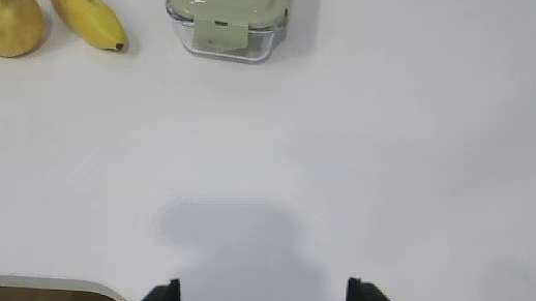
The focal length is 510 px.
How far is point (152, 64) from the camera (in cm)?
45.8
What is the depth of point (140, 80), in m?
0.445
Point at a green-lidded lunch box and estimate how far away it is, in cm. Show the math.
Location: (229, 19)
Endpoints: (173, 22), (288, 22)
Size in pixels = 288 - 173 = 115 px
Actual size ≈ 9.7 cm
Distance = focal length · actual size / size in pixels = 510 · 9.7 / 115 = 43.0 cm
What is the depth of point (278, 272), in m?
0.343
